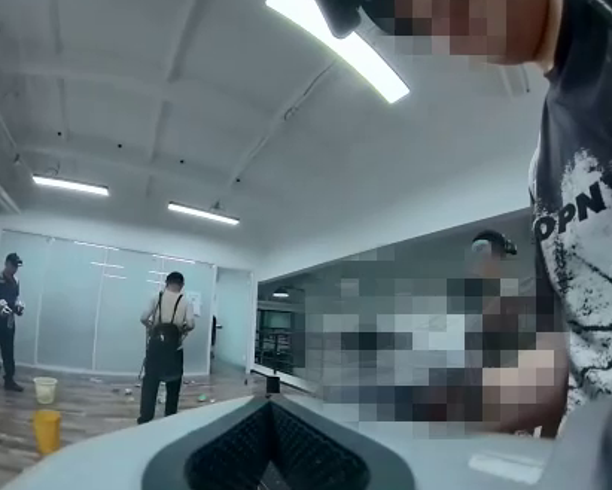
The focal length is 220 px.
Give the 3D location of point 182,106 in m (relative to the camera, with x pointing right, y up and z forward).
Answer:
(-1.516, 1.904, 2.524)

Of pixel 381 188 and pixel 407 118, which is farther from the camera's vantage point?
pixel 381 188

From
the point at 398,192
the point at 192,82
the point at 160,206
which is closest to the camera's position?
the point at 192,82

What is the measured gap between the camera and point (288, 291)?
196.26 inches

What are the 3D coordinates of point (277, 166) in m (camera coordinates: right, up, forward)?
(-0.445, 1.339, 3.760)

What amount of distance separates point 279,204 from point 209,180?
4.968 ft

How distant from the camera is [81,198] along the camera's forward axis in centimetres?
288.7

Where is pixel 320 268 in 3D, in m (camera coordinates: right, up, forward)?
(0.264, -0.408, 3.925)

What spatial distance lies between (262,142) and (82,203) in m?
3.409

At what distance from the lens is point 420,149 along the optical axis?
9.843 ft

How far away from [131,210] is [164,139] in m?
1.605

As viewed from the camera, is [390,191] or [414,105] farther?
[390,191]

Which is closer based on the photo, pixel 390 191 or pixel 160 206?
pixel 390 191

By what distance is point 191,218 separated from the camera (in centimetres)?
425.6

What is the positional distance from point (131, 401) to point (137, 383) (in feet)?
2.735

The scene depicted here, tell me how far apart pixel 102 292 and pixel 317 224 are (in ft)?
13.513

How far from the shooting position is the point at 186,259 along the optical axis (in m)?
4.016

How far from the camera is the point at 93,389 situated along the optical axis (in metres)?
1.941

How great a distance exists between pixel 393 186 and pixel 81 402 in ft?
17.010

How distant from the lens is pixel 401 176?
10.471 ft

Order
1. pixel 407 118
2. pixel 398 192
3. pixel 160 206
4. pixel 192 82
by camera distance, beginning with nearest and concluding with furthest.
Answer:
1. pixel 192 82
2. pixel 407 118
3. pixel 398 192
4. pixel 160 206

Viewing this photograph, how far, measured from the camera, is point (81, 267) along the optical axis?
2.684m

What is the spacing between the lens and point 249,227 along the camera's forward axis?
16.766 feet
